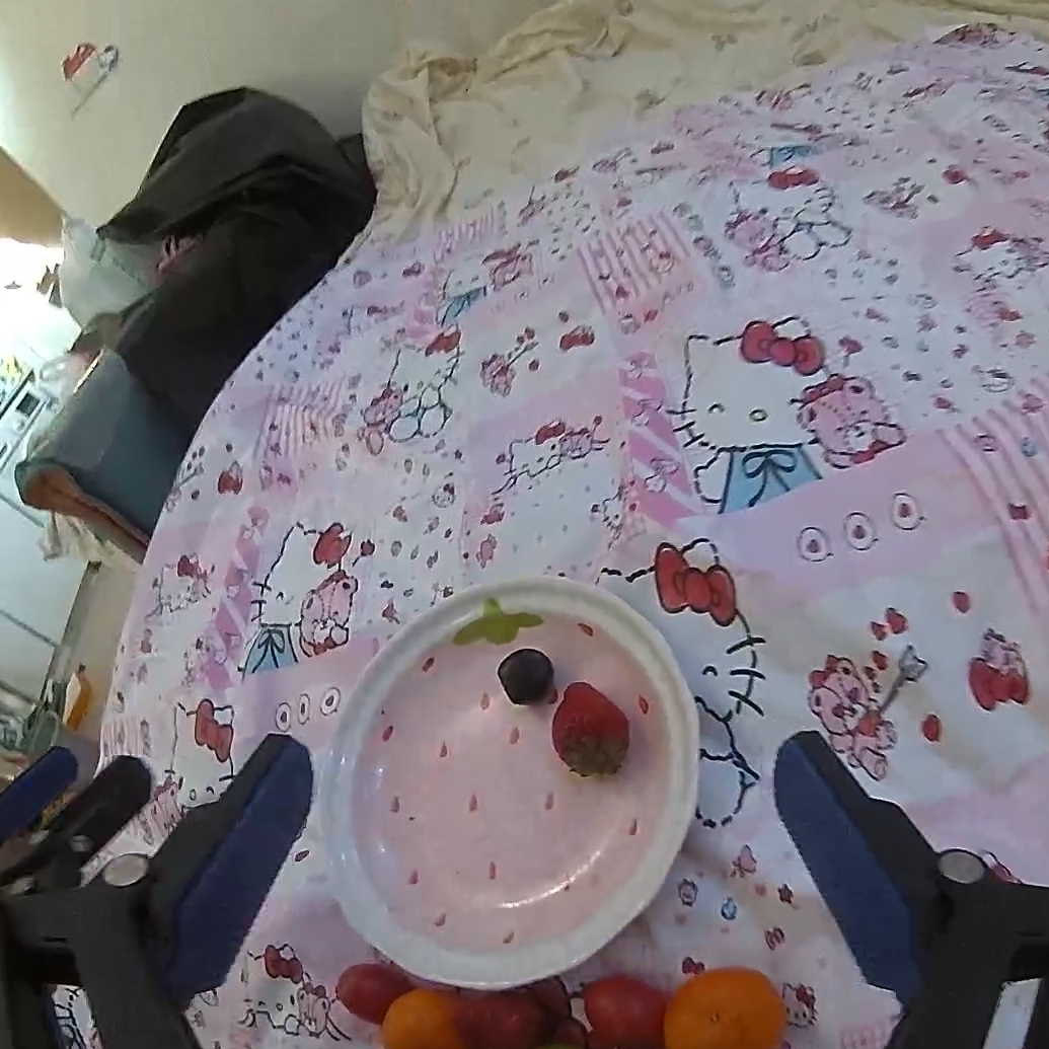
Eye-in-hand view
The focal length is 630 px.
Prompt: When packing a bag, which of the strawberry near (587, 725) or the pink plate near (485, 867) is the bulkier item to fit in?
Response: The pink plate.

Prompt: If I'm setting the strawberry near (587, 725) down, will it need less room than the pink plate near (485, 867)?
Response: Yes.

